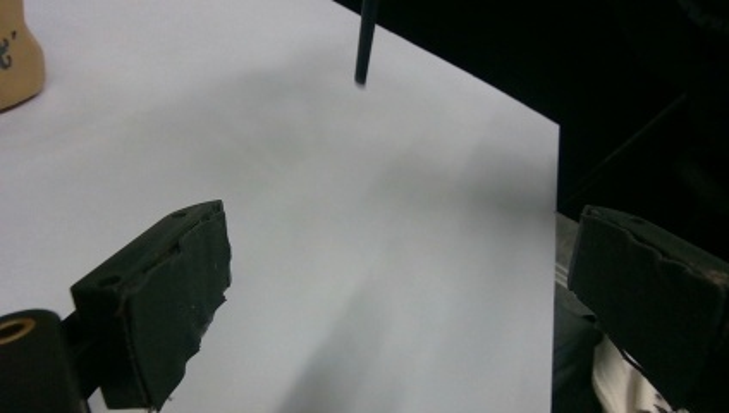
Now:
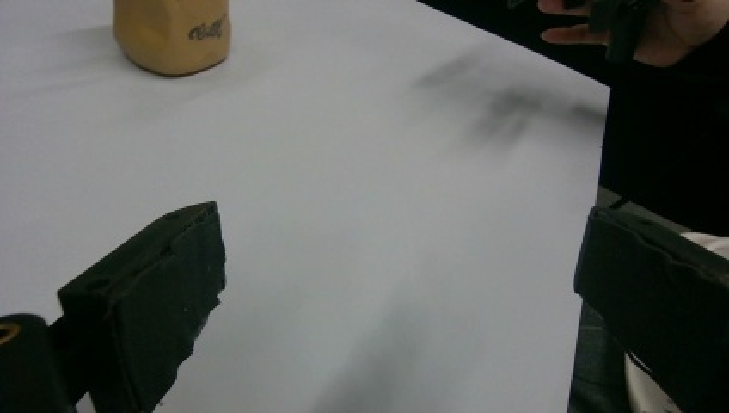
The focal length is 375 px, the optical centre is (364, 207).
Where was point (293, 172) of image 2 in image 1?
hidden
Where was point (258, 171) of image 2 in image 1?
hidden
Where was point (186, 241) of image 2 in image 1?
on the gripper
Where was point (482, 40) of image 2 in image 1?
[421, 64]
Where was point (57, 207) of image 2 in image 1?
out of view
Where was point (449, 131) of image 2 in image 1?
[372, 207]
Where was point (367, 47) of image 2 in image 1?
[274, 74]
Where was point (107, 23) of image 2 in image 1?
out of view
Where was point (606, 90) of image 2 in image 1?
[554, 129]
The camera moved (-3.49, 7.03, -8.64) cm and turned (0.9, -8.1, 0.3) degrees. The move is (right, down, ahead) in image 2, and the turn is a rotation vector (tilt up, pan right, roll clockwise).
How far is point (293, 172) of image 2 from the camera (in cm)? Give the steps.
In image 1: hidden, so can't triangulate
Estimated depth ≈ 24.2 cm
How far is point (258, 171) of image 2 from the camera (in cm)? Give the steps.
In image 1: hidden, so can't triangulate
Estimated depth ≈ 23.5 cm
